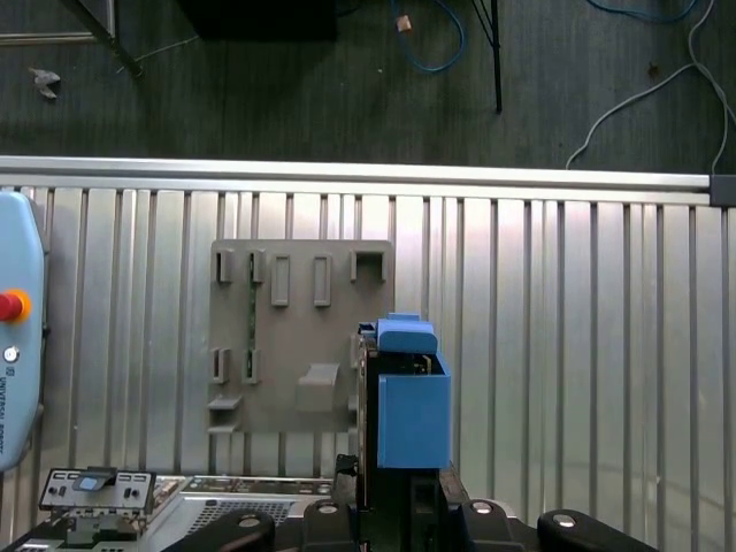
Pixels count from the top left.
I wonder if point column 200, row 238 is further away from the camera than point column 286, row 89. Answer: no
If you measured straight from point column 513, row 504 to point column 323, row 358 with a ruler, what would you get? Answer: 275mm
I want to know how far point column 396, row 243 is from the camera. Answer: 531mm
